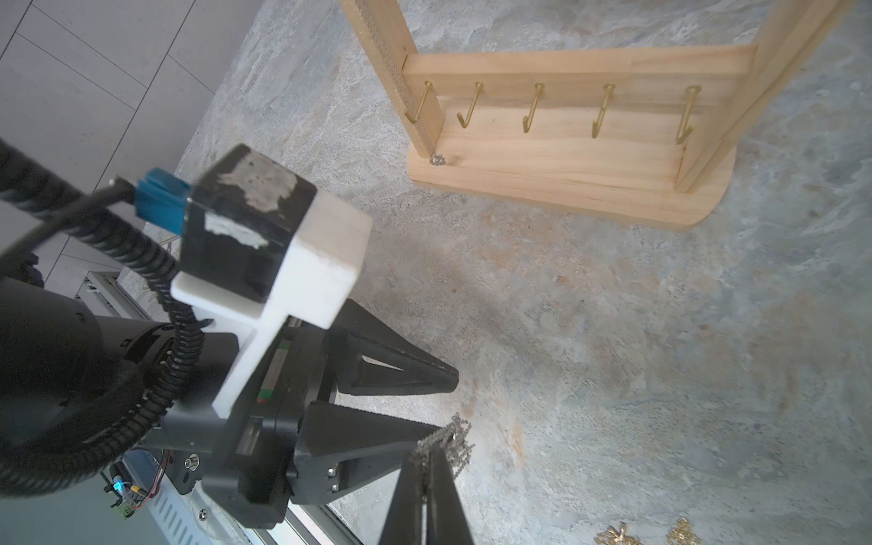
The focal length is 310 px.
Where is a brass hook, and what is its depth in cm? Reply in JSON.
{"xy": [540, 86], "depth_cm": 19.5}
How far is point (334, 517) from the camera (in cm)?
27.7
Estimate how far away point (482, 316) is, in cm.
26.8
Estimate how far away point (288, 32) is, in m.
0.464
